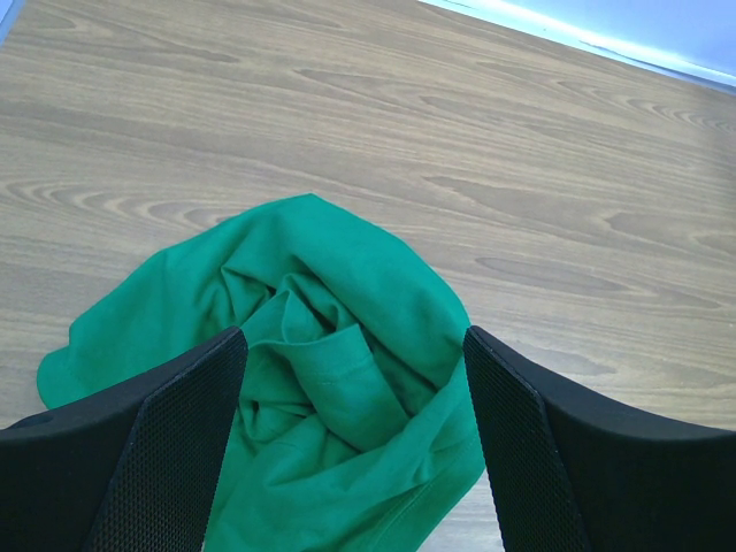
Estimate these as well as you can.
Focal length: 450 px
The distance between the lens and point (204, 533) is 4.4 inches.
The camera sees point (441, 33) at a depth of 19.0 inches.
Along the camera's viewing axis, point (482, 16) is 20.1 inches out.
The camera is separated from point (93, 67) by 14.4 inches.
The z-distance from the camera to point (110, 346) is 10.8 inches.
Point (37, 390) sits 10.9 inches from the camera.
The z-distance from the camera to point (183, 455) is 3.9 inches.
